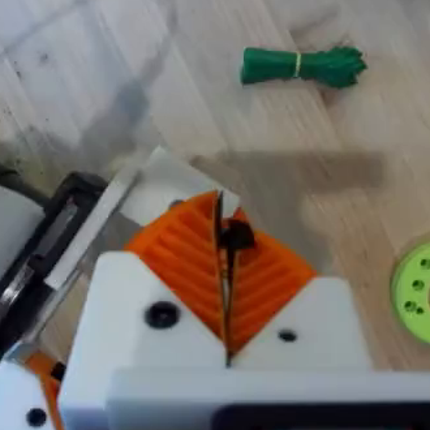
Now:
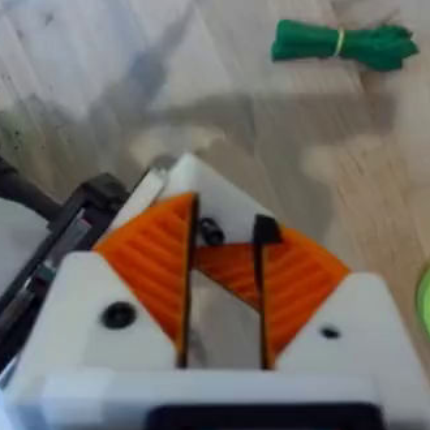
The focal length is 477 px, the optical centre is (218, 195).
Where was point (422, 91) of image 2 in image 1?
[377, 103]
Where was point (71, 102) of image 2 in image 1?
[65, 131]
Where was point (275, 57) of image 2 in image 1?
[244, 82]
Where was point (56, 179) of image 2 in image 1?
hidden
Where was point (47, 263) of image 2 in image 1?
[43, 242]
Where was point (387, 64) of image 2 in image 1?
[342, 81]
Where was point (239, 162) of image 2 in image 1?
[218, 175]
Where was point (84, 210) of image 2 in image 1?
[73, 196]
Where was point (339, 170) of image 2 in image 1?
[309, 177]
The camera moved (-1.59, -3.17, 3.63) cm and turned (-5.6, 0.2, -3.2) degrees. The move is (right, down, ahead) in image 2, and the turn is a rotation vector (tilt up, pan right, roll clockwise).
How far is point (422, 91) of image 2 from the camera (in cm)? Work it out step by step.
Same point in image 1: (377, 103)
Lens distortion: small
With the camera's turn undone = (377, 103) rotated by (5.6, -0.2, 3.2) degrees = (385, 63)
Parallax in x = 385 − 422 = -37 px
Pixels from centre = 385 − 218 = 167 px
Depth = (focal length × move right − pixels from centre × move ahead) ÷ parallax = (477 × (-1.59) − 167 × 3.63) ÷ (-37) = (-758.43 − 606.21) ÷ (-37) = -1364.64 ÷ (-37) = 36.9 cm
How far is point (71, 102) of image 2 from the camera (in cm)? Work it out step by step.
Same point in image 1: (65, 131)
Lens distortion: small
With the camera's turn undone = (65, 131) rotated by (5.6, -0.2, 3.2) degrees = (65, 74)
Parallax in y = 74 − 102 = -28 px
Pixels from centre = 74 − 195 = -121 px
Depth = (focal length × move down − pixels from centre × move ahead) ÷ parallax = (477 × (-3.17) − (-121) × 3.63) ÷ (-28) = (-1512.09 − (-439.23)) ÷ (-28) = -1072.86 ÷ (-28) = 38.3 cm
